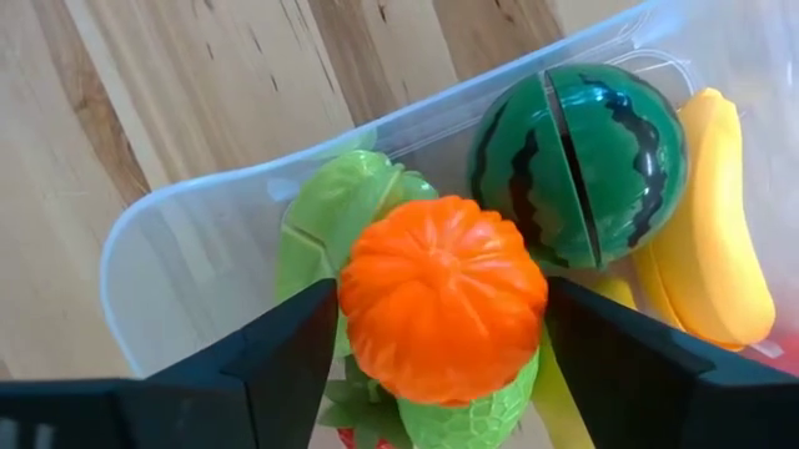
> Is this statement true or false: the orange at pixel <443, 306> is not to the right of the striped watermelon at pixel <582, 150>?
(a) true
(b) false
a
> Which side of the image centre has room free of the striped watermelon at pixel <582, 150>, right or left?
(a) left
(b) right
a
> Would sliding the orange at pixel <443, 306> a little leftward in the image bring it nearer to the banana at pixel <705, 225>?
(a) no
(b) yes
a
